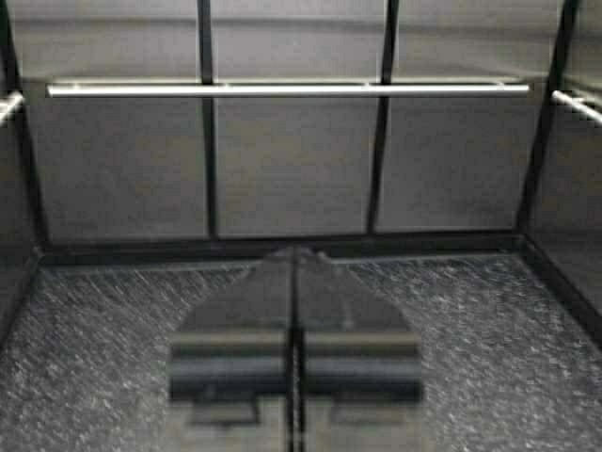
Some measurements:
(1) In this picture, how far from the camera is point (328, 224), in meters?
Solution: 1.667 meters.
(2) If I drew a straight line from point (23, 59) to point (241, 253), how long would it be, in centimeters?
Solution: 69.3 centimeters.
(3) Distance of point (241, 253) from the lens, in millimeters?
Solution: 1675 millimeters.
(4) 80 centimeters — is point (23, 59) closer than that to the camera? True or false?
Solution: False.
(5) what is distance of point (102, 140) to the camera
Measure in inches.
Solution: 59.0 inches.
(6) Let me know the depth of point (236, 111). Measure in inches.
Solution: 58.8 inches.
